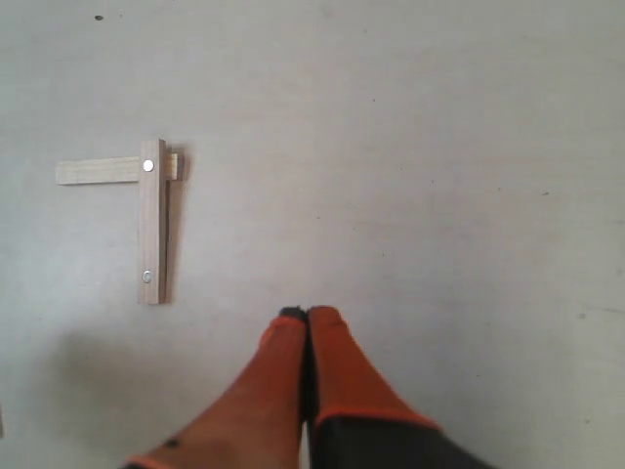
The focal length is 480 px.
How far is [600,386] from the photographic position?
221 millimetres

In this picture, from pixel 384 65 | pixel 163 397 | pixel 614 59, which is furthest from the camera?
pixel 163 397

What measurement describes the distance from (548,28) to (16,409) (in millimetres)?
422

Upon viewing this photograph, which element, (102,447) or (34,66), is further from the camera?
(34,66)

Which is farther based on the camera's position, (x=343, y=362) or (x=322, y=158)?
(x=322, y=158)

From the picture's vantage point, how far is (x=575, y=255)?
232 mm

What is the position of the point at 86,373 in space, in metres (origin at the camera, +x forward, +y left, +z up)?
(0.331, 0.153, -0.109)

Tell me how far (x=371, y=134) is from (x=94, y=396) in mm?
251

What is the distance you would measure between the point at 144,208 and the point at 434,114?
0.633ft

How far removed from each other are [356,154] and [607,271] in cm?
13.9

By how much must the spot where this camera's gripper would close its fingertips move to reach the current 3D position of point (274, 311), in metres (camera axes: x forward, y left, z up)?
(0.167, 0.021, -0.026)

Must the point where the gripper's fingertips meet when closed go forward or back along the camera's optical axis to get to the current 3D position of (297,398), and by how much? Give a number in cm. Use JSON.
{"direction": "back", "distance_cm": 4.1}

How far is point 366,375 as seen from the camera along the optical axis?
8.5cm

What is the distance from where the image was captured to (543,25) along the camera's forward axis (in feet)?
0.835

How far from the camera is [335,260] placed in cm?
27.7

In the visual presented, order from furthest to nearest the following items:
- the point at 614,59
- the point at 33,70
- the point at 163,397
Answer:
1. the point at 33,70
2. the point at 163,397
3. the point at 614,59

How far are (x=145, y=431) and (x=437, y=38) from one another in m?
0.297

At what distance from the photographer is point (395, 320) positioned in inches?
10.21

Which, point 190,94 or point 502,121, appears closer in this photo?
point 502,121

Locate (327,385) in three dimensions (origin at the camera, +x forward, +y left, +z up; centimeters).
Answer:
(8.2, -0.3, -2.9)

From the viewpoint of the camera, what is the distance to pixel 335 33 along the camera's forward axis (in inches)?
11.82

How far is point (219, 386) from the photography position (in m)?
0.293

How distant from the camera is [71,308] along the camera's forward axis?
0.344 metres

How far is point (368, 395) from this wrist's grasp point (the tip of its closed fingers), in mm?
43

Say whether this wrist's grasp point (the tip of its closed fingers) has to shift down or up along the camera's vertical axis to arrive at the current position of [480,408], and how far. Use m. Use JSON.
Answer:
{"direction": "down", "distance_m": 0.063}

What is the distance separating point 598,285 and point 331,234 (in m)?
0.135

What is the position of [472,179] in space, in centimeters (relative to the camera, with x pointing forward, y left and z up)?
(25.6, -8.5, 1.8)
